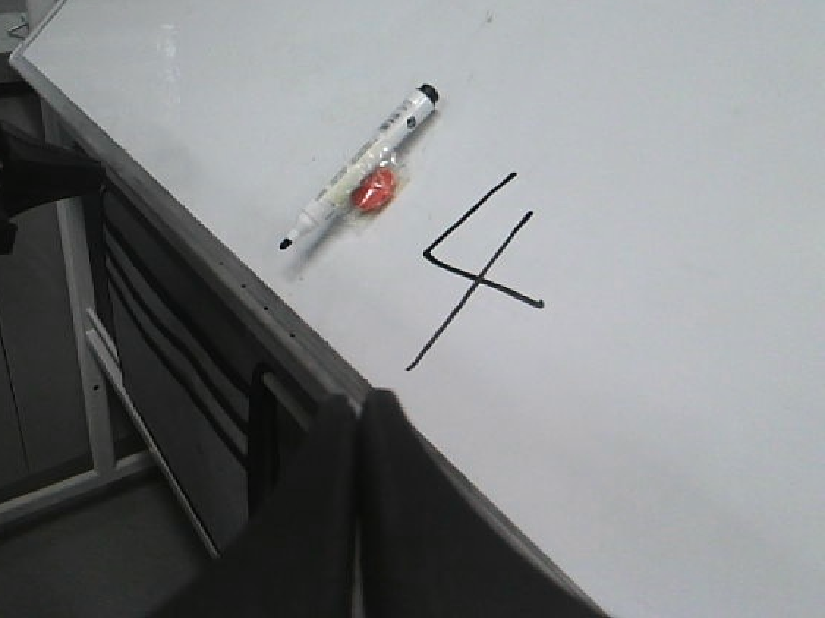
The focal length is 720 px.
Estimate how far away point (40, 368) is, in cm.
121.7
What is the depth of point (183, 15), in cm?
68.9
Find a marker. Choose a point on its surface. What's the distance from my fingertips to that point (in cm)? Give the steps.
Where the fingertips would meet: at (365, 446), depth ≈ 11.7 cm
Marker: at (419, 104), depth ≈ 42.0 cm
Forward = object depth − fingertip depth = 42.0 − 11.7 = 30.3 cm
Right of the fingertips ≈ 3.3 cm
Down from the fingertips ≈ -11.8 cm
Distance = √(forward² + right² + down²) = √(30.3² + 3.3² + (-11.8)²) = 32.7 cm
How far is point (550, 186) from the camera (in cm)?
36.3
